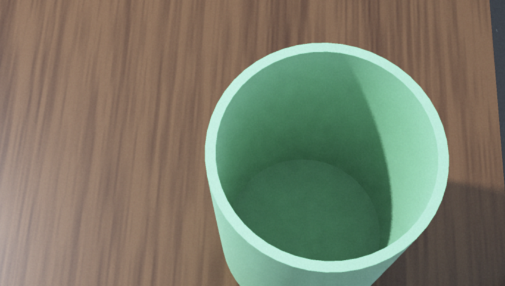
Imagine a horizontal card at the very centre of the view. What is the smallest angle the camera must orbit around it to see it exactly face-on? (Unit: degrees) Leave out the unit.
21

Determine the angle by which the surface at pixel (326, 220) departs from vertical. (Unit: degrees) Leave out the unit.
90

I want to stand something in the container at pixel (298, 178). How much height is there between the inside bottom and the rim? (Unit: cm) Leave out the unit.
14.3

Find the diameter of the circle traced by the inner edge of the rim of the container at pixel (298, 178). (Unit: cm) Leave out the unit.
9.5

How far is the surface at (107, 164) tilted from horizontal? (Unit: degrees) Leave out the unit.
0

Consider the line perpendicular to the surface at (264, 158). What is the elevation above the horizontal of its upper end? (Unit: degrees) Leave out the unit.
1

